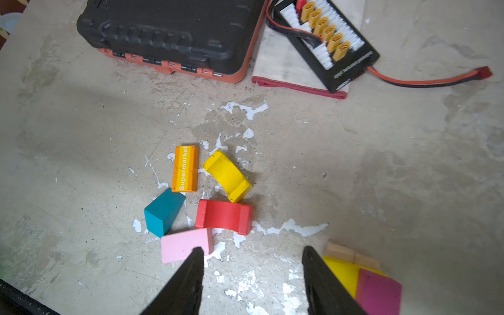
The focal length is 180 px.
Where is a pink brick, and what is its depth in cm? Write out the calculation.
Pixel: (179, 243)
Endpoints: (161, 250), (212, 239)
Apparent size = sqrt((212 - 161)**2 + (250 - 239)**2) = 52 px
Actual size ~ 6.4 cm
Distance = focal length * actual size / apparent size = 180 * 6.4 / 52 = 22.2 cm
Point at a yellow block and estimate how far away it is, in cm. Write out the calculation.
Pixel: (218, 165)
Endpoints: (209, 157), (243, 196)
Apparent size = sqrt((243 - 209)**2 + (196 - 157)**2) = 52 px
Actual size ~ 6.0 cm
Distance = focal length * actual size / apparent size = 180 * 6.0 / 52 = 20.8 cm
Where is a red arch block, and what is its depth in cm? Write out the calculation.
Pixel: (219, 214)
Endpoints: (197, 213), (251, 220)
Apparent size = sqrt((251 - 197)**2 + (220 - 213)**2) = 54 px
Actual size ~ 6.3 cm
Distance = focal length * actual size / apparent size = 180 * 6.3 / 54 = 21.0 cm
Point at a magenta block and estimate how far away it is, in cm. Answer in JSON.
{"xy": [378, 290], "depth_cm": 15.1}
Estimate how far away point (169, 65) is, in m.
0.25
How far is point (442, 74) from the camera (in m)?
0.23
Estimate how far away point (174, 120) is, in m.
0.27
